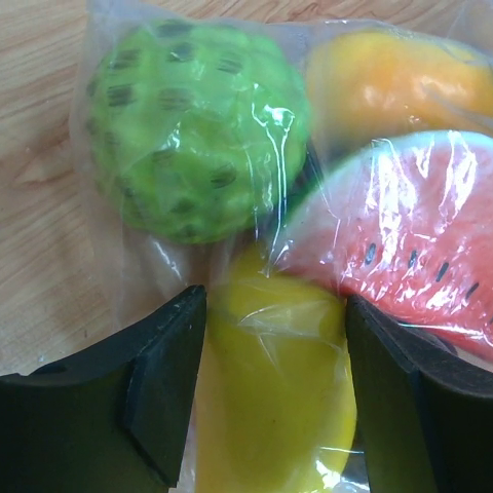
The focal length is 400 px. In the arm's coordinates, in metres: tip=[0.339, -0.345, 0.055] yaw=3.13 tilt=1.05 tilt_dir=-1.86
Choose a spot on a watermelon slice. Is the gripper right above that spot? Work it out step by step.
Watermelon slice: pixel (415, 226)
Spot straight below the gripper: (274, 300)
Gap right in the picture ≈ 0.042 m
Gap up in the picture ≈ 0.027 m
Picture right, in the arm's axes = (cos(yaw), sin(yaw)) = (cos(3.13), sin(3.13)) = (-1.000, 0.012)
Picture up, in the arm's axes = (-sin(yaw), cos(yaw)) = (-0.012, -1.000)
Move = gap right · picture right + gap up · picture up = 0.042 · (-1.000, 0.012) + 0.027 · (-0.012, -1.000) = (-0.042, -0.026) m
New position = tip + move = (0.339, -0.345) + (-0.042, -0.026) = (0.297, -0.371) m
Distance to move = √((-0.042)² + (-0.026)²) = 0.049 m
Lined up (within 0.02 m)? 0.049 ≥ 0.02, so no
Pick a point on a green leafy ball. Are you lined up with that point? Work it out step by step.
Green leafy ball: pixel (198, 122)
Spot straight below the gripper: (274, 300)
Gap right in the picture ≈ -0.038 m
Gap up in the picture ≈ 0.051 m
Picture right, in the arm's axes = (cos(yaw), sin(yaw)) = (cos(3.13), sin(3.13)) = (-1.000, 0.012)
Picture up, in the arm's axes = (-sin(yaw), cos(yaw)) = (-0.012, -1.000)
Move = gap right · picture right + gap up · picture up = -0.038 · (-1.000, 0.012) + 0.051 · (-0.012, -1.000) = (0.037, -0.051) m
New position = tip + move = (0.339, -0.345) + (0.037, -0.051) = (0.376, -0.396) m
Distance to move = √(0.037² + (-0.051)²) = 0.063 m
Lined up (within 0.02 m)? 0.063 ≥ 0.02, so no
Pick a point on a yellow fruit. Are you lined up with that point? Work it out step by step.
Yellow fruit: pixel (277, 410)
Spot straight below the gripper: (274, 300)
Gap right in the picture ≈ -0.006 m
Gap up in the picture ≈ -0.035 m
Picture right, in the arm's axes = (cos(yaw), sin(yaw)) = (cos(3.13), sin(3.13)) = (-1.000, 0.012)
Picture up, in the arm's axes = (-sin(yaw), cos(yaw)) = (-0.012, -1.000)
Move = gap right · picture right + gap up · picture up = -0.006 · (-1.000, 0.012) + (-0.035) · (-0.012, -1.000) = (0.006, 0.035) m
New position = tip + move = (0.339, -0.345) + (0.006, 0.035) = (0.345, -0.310) m
Distance to move = √(0.006² + 0.035²) = 0.036 m
Lined up (within 0.02 m)? 0.036 ≥ 0.02, so no
